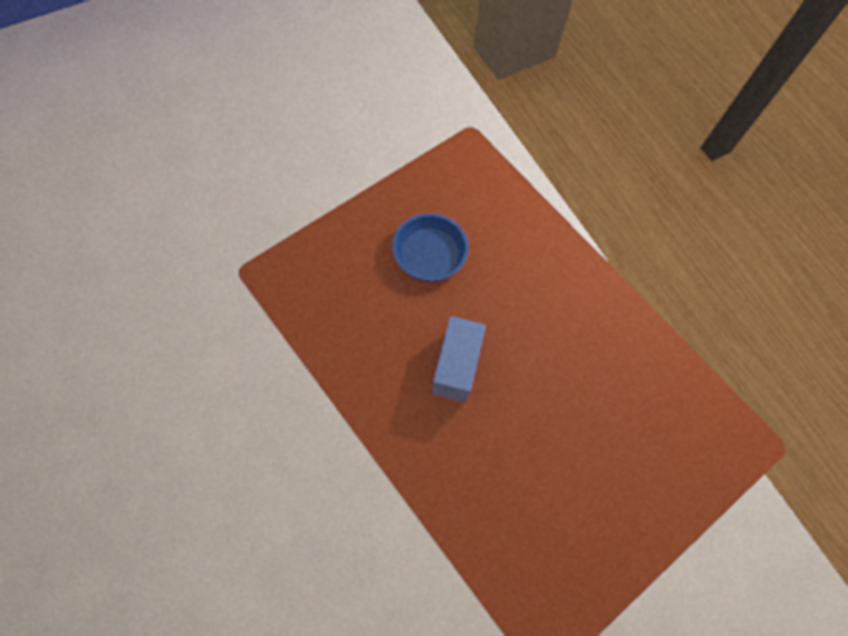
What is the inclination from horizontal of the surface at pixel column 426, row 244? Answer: 0°.
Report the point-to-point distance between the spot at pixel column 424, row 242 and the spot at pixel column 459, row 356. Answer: 179 mm.
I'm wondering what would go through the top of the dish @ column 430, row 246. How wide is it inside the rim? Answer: 86 mm.
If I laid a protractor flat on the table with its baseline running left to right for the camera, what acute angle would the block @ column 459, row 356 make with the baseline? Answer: 76°.
